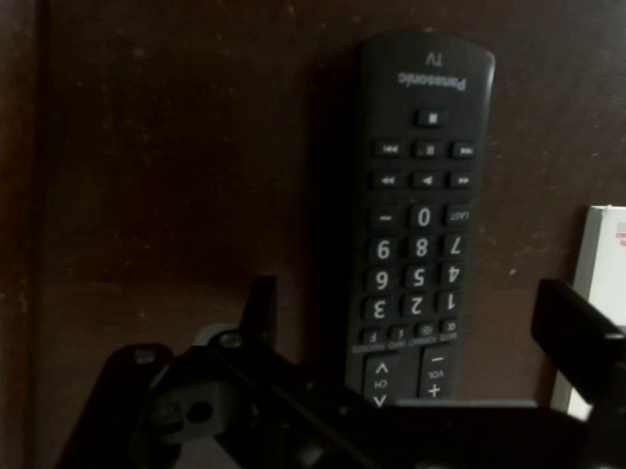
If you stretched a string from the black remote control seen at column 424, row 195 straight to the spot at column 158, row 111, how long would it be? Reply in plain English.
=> As the crow flies, the black remote control seen at column 424, row 195 to the spot at column 158, row 111 is 9.1 cm.
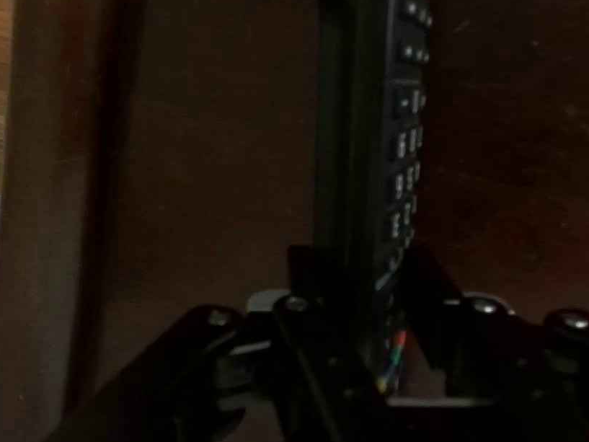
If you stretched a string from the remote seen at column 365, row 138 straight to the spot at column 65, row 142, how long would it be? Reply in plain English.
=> As the crow flies, the remote seen at column 365, row 138 to the spot at column 65, row 142 is 13.6 cm.
